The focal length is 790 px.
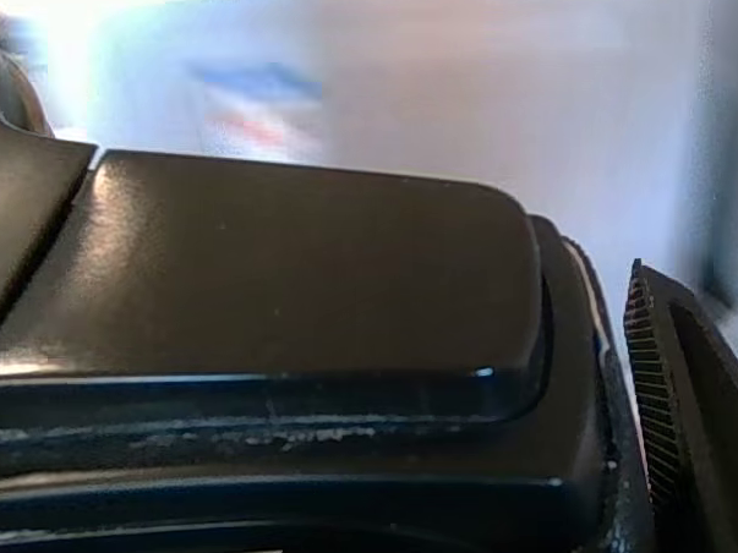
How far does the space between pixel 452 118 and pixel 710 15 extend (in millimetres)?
140

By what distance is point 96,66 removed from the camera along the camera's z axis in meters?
0.392

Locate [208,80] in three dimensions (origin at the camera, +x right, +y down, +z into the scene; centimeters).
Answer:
(-7.4, -9.3, 40.1)

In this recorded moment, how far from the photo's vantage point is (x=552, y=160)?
0.424m

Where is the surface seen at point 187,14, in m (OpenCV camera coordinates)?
(-0.080, -0.119, 0.386)

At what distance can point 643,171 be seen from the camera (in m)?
0.429

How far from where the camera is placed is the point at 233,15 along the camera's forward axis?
1.271 ft

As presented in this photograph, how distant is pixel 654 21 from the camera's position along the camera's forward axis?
15.24 inches

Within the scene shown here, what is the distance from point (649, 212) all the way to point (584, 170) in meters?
0.050

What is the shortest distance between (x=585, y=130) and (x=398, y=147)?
10.0cm

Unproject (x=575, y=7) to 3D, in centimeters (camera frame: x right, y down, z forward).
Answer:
(10.1, -13.0, 38.3)

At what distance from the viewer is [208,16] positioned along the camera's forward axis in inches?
15.23

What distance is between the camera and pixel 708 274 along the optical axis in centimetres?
47.6

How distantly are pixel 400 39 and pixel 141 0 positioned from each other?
0.118 m

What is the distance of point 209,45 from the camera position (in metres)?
0.393

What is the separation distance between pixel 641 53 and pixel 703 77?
39mm

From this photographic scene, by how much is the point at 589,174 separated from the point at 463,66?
9.3cm

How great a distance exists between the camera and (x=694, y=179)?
0.433 m
